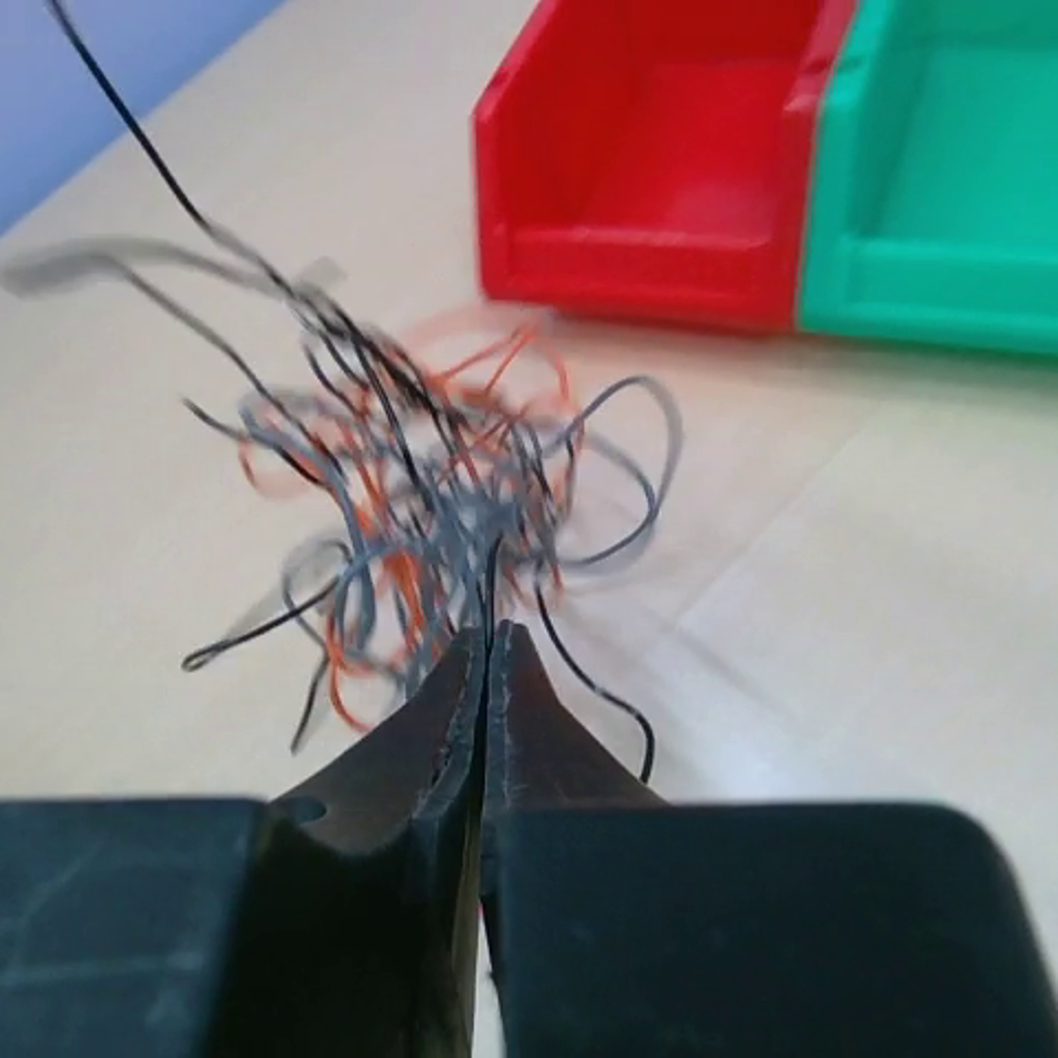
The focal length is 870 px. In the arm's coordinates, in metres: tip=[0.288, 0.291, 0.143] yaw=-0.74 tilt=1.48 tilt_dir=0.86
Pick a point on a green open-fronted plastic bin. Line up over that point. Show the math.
Green open-fronted plastic bin: at (1017, 192)
Going straight down, the gripper lands at: (638, 831)
Gap right in the picture ≈ 0.156 m
Gap up in the picture ≈ 0.204 m
Picture right, in the arm's axes = (cos(yaw), sin(yaw)) = (cos(-0.74), sin(-0.74)) = (0.738, -0.674)
Picture up, in the arm's axes = (-sin(yaw), cos(yaw)) = (0.674, 0.738)
Move = gap right × picture right + gap up × picture up = 0.156 × (0.738, -0.674) + 0.204 × (0.674, 0.738) = (0.253, 0.045) m
Target = tip + move = (0.288, 0.291) + (0.253, 0.045) = (0.541, 0.336) m
Distance to move = √(0.253² + 0.045²) = 0.257 m
Lined up before the move (within 0.02 m)? 0.257 ≥ 0.02, so no
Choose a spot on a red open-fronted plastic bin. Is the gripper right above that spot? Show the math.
Red open-fronted plastic bin: at (644, 126)
Going straight down, the gripper lands at: (638, 831)
Gap right in the picture ≈ 0.032 m
Gap up in the picture ≈ 0.297 m
Picture right, in the arm's axes = (cos(yaw), sin(yaw)) = (cos(-0.74), sin(-0.74)) = (0.738, -0.674)
Picture up, in the arm's axes = (-sin(yaw), cos(yaw)) = (0.674, 0.738)
Move = gap right × picture right + gap up × picture up = 0.032 × (0.738, -0.674) + 0.297 × (0.674, 0.738) = (0.224, 0.198) m
Target = tip + move = (0.288, 0.291) + (0.224, 0.198) = (0.512, 0.489) m
Distance to move = √(0.224² + 0.198²) = 0.299 m
Lined up (within 0.02 m)? 0.299 ≥ 0.02, so no
